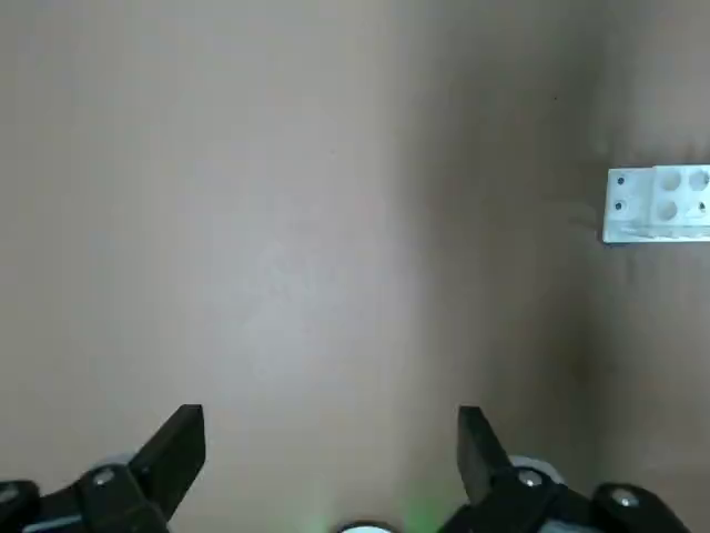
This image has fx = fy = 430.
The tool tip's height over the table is 45.0 cm.
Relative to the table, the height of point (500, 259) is 0.0 cm.
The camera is 59.3 cm above the table.
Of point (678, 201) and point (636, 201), point (636, 201) is lower.
